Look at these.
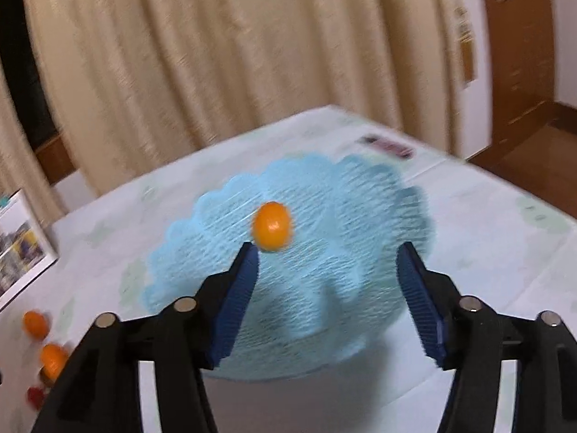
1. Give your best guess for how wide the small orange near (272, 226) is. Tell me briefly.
It measures about 3.6 cm.
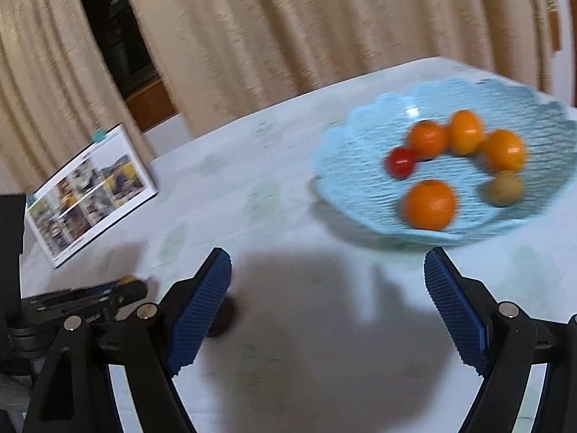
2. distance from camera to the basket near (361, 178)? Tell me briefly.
24.9 cm.
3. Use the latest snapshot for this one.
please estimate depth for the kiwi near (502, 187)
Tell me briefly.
It's about 18.0 cm away.
